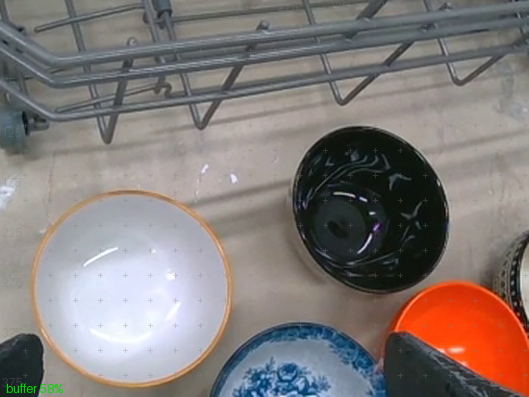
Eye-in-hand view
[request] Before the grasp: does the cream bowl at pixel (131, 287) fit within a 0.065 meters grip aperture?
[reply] Nope
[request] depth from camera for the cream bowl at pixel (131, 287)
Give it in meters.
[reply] 0.361 meters
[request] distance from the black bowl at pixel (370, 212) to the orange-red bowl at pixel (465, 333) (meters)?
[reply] 0.109 meters
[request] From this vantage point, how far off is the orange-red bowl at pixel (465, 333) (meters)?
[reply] 0.406 meters
